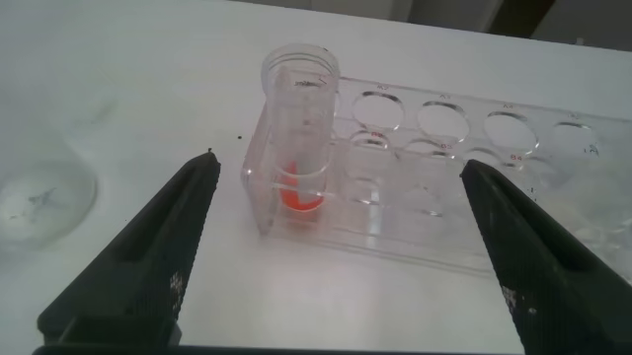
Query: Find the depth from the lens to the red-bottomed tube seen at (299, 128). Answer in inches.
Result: Its depth is about 6.4 inches.
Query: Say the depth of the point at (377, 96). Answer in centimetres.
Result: It's 18.5 centimetres away.
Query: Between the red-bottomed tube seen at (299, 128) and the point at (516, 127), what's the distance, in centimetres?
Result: Roughly 12.2 centimetres in a straight line.
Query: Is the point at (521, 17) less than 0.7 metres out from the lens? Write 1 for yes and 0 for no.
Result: 0
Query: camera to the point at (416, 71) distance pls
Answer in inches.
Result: It's 11.4 inches away.
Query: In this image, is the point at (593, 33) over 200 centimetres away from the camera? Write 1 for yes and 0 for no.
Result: 0
